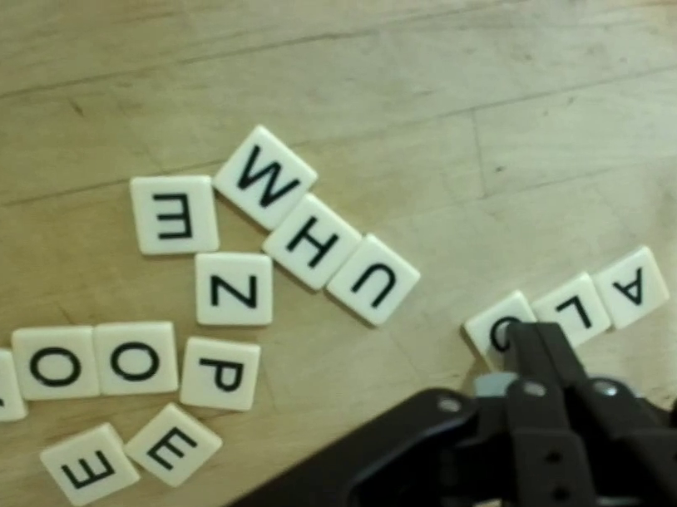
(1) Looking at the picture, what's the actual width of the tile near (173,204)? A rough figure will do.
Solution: About 2 cm
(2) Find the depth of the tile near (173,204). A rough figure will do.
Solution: About 15 cm
